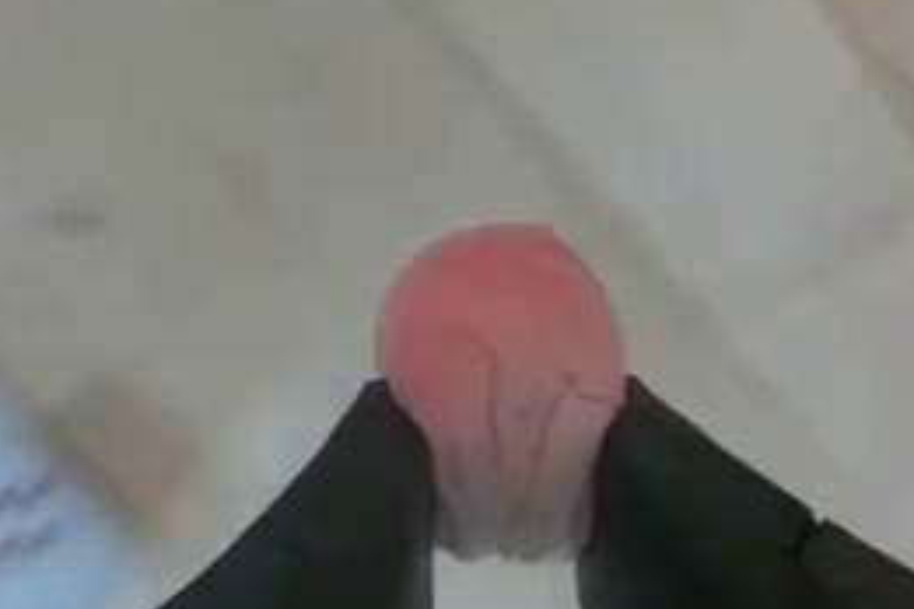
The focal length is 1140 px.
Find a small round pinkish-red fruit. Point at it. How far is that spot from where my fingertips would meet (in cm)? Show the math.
Where the fingertips would meet: at (498, 415), depth: about 10.9 cm
Small round pinkish-red fruit: at (499, 365), depth: about 9.8 cm
Ahead = object depth - fingertip depth = 9.8 - 10.9 = -1.1 cm
Right of the fingertips: about -0.1 cm
Down from the fingertips: about -0.6 cm
Distance = sqrt(ahead^2 + right^2 + down^2) = sqrt((-1.1)^2 + (-0.1)^2 + (-0.6)^2) = 1.3 cm
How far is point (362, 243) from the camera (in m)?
0.201
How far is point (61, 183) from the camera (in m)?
0.206
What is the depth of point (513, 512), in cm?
9.8
